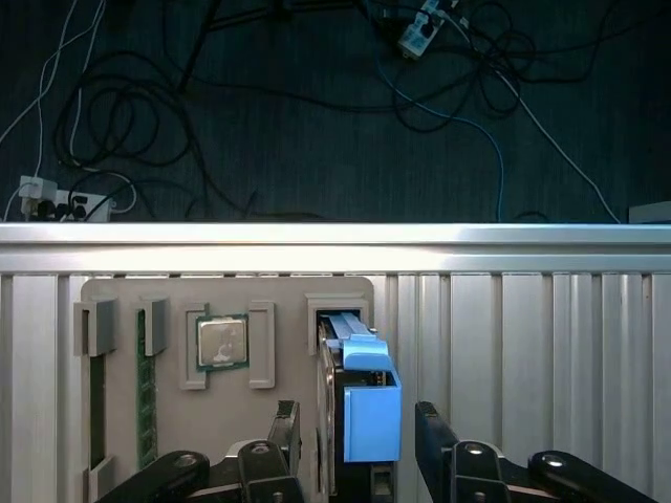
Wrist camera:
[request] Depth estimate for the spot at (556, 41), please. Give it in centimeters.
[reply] Its depth is about 116.9 cm.
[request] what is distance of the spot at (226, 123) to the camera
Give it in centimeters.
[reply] Maybe 113.8 cm.
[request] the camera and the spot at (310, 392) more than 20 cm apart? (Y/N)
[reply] Y
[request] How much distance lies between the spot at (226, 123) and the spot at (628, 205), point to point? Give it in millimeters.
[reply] Straight line: 1164 mm.
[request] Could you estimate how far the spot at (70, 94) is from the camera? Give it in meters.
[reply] It's 1.135 m away.
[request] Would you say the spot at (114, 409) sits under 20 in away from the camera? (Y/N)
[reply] Y
